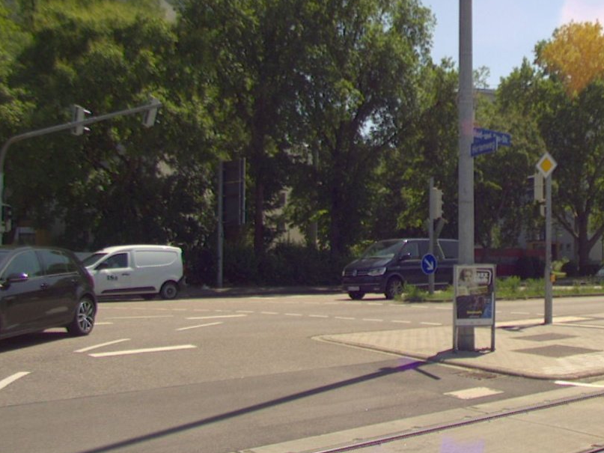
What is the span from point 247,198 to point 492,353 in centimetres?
2727

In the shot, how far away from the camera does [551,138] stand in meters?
56.6

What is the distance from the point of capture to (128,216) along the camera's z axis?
112 ft

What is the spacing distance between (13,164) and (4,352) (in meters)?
24.3

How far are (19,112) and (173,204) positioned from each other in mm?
8164

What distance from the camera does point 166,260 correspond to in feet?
84.7

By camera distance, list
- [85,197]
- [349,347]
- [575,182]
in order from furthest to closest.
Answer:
[575,182] → [85,197] → [349,347]

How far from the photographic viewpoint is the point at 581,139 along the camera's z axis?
51892 millimetres

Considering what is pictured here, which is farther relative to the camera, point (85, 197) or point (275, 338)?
point (85, 197)

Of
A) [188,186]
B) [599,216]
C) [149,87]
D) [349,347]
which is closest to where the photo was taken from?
[349,347]

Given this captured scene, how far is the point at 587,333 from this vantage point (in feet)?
43.4

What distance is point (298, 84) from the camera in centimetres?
3233

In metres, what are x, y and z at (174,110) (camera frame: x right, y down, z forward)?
(-4.56, -4.14, 28.74)

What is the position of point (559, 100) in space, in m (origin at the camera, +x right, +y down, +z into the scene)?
(18.35, -8.81, 51.33)

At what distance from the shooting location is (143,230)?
3311 cm

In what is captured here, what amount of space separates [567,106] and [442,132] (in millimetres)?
16761

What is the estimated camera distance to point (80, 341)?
1237cm

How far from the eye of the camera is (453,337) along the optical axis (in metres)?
12.5

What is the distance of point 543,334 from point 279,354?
17.6 ft

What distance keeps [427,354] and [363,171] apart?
3015cm

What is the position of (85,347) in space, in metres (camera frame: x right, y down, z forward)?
(-3.09, 1.72, 11.66)

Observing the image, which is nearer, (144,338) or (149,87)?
(144,338)

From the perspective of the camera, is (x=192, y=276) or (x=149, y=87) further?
(x=149, y=87)
